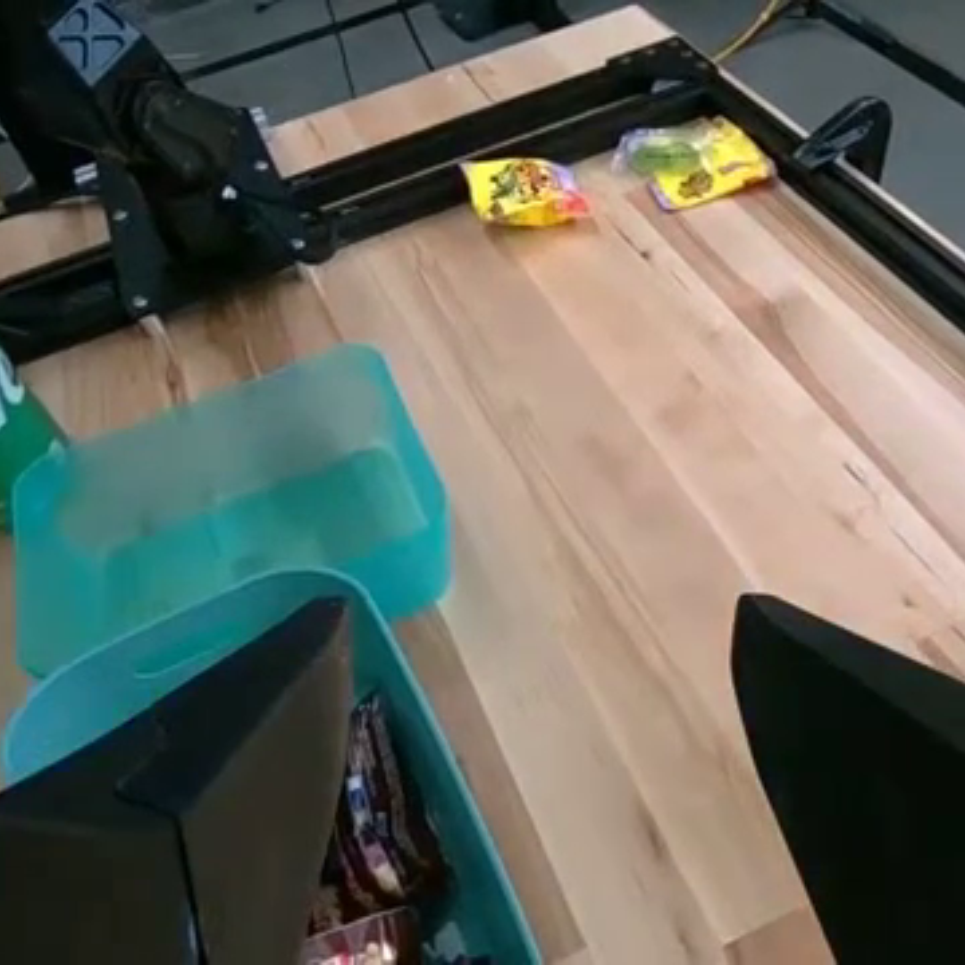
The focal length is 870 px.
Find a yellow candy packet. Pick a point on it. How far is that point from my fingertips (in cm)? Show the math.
Where the fingertips would meet: pixel (557, 631), depth ≈ 10.9 cm
Yellow candy packet: pixel (524, 197), depth ≈ 57.2 cm
Forward = object depth - fingertip depth = 57.2 - 10.9 = 46.3 cm
Right of the fingertips ≈ 2.3 cm
Down from the fingertips ≈ -20.7 cm
Total distance = sqrt(forward^2 + right^2 + down^2) = sqrt(46.3^2 + 2.3^2 + (-20.7)^2) = 50.8 cm
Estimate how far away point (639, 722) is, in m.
0.365
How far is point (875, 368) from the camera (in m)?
0.465
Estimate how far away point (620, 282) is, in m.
0.536
